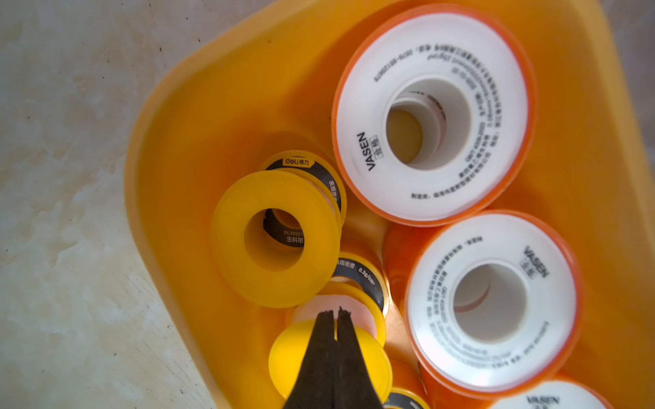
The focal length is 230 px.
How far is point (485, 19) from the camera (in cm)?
7.3
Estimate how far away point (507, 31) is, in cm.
7.4
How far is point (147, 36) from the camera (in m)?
0.133
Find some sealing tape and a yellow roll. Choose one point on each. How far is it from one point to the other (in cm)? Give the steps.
Sealing tape: pixel (440, 67), depth ≈ 7.7 cm
Yellow roll: pixel (290, 345), depth ≈ 8.7 cm
Offset in the image plane ≈ 10.8 cm
Depth offset = 8.7 − 7.7 = 1.0 cm
Distance = √(offset in the image plane² + depth offset²) = √(10.8² + 1.0²) = 10.8 cm
